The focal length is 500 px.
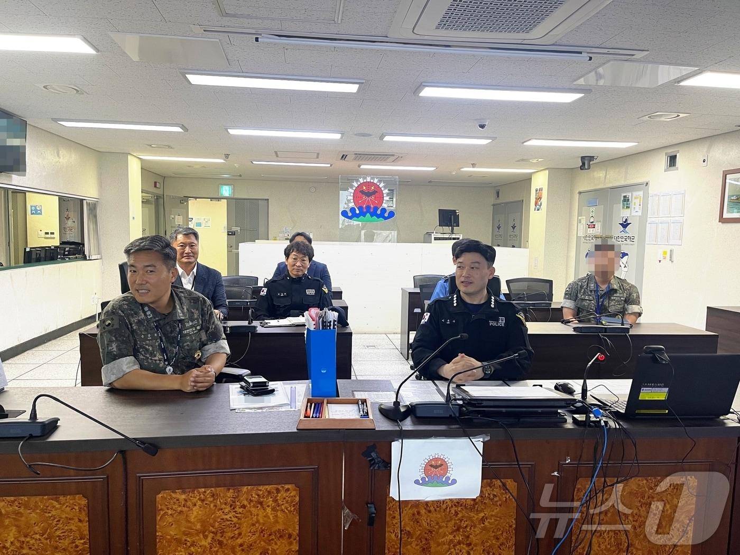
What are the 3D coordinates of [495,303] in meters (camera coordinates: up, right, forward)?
(-0.14, 0.66, 2.62)

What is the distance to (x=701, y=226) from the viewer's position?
6242 millimetres

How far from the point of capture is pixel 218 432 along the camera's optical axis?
1.64 m

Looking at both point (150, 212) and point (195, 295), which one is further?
point (150, 212)

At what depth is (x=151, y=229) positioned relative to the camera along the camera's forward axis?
1231cm

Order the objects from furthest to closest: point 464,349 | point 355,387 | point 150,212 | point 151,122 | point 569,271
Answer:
point 150,212
point 569,271
point 151,122
point 464,349
point 355,387

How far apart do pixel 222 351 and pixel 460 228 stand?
11.7 m

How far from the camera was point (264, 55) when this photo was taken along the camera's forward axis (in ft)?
11.8

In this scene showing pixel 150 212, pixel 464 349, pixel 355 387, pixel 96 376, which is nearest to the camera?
pixel 355 387

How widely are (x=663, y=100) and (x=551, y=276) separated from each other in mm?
5161

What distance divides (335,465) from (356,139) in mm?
5742

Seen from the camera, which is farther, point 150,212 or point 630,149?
point 150,212

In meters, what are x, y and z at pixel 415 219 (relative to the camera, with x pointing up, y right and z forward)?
(1.57, 1.22, 13.41)

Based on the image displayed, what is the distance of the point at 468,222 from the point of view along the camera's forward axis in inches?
533

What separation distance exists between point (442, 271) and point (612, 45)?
16.2 feet

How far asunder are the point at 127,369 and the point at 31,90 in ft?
13.0

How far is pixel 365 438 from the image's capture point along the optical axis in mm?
1674

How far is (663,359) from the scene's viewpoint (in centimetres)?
172

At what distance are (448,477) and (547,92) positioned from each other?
12.3 ft

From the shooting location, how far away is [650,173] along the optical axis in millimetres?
7266

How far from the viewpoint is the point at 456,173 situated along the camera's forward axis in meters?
10.4

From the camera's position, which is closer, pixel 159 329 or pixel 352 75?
pixel 159 329

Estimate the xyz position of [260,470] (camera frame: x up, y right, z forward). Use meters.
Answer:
(-0.65, -0.37, 1.66)
